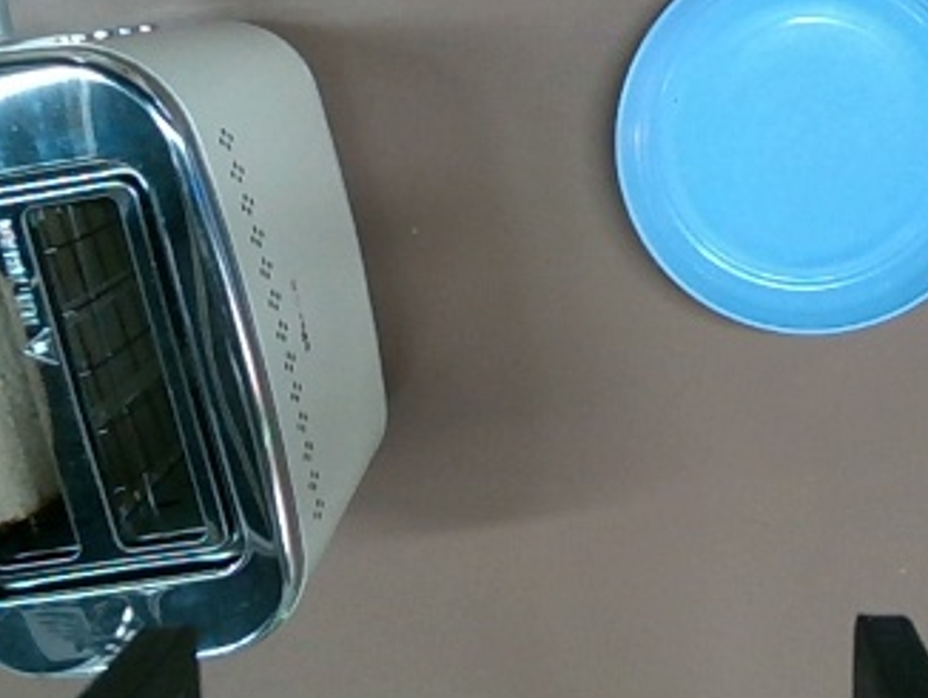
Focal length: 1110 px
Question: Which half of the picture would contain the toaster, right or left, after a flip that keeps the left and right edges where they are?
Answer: left

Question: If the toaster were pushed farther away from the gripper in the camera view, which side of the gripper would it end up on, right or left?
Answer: left

